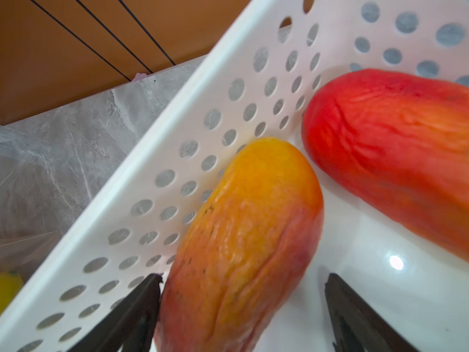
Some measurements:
From the camera's view, which way would the mango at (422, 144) have to be slid to move it away from the gripper, left or right? Right
To line up the gripper with the mango, which way, right or left, should the mango be moved in the camera's view? Left
